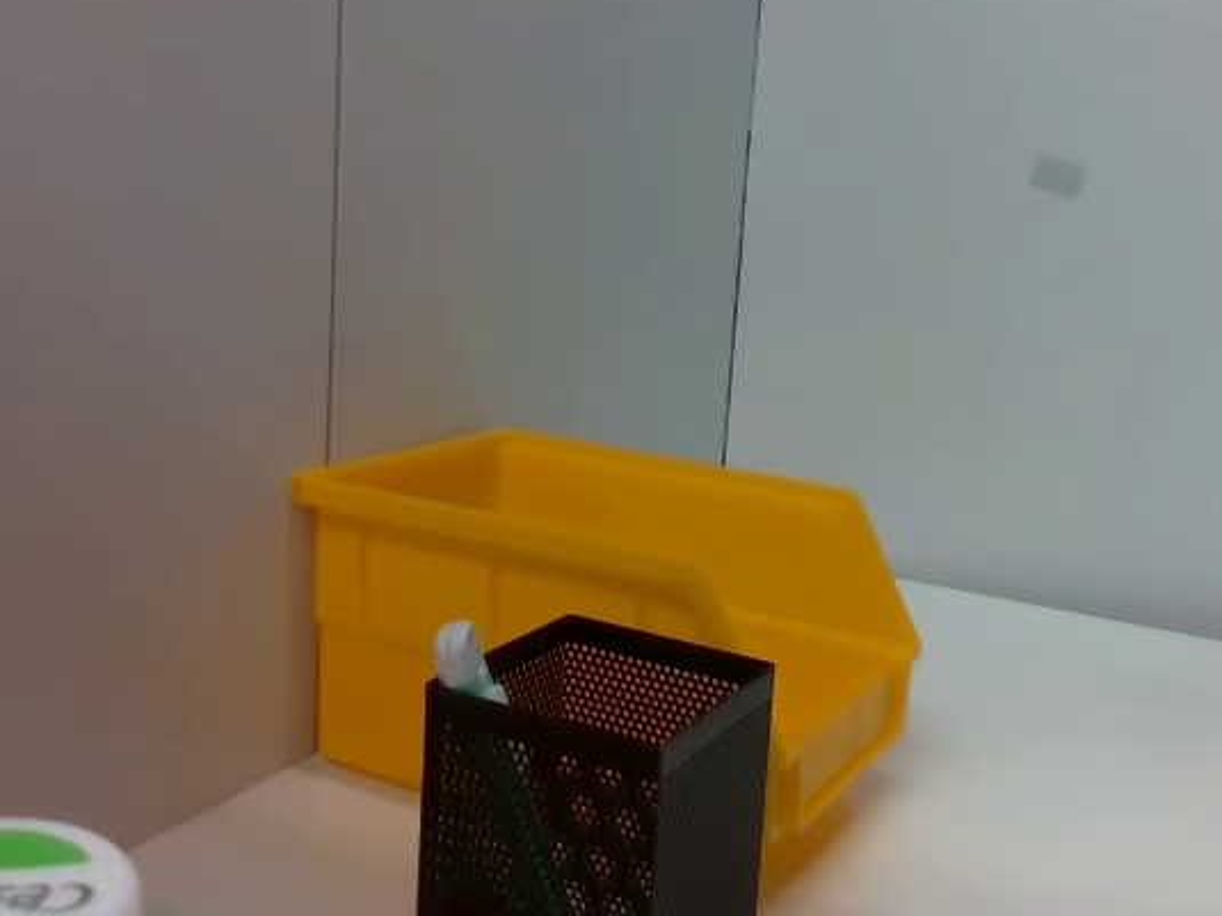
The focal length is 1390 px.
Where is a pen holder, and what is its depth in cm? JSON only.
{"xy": [606, 791], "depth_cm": 34.7}
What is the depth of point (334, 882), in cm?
47.8
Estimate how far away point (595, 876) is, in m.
0.35
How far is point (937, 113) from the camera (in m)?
0.86
